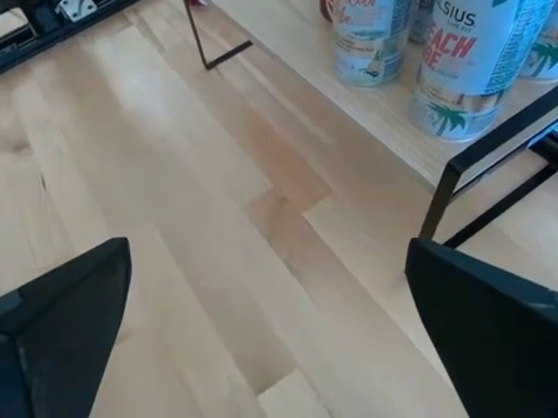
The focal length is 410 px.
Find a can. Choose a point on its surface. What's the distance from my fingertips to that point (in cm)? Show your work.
Where the fingertips would meet: pixel (275, 263), depth ≈ 10.9 cm
Can: pixel (494, 0), depth ≈ 19.7 cm
Forward = object depth - fingertip depth = 19.7 - 10.9 = 8.8 cm
Right of the fingertips ≈ 11.6 cm
Down from the fingertips ≈ -11.2 cm
Straight-line distance = sqrt(forward^2 + right^2 + down^2) = sqrt(8.8^2 + 11.6^2 + (-11.2)^2) = 18.4 cm
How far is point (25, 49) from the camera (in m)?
0.70
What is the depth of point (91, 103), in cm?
61.0
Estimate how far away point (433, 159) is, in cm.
28.2
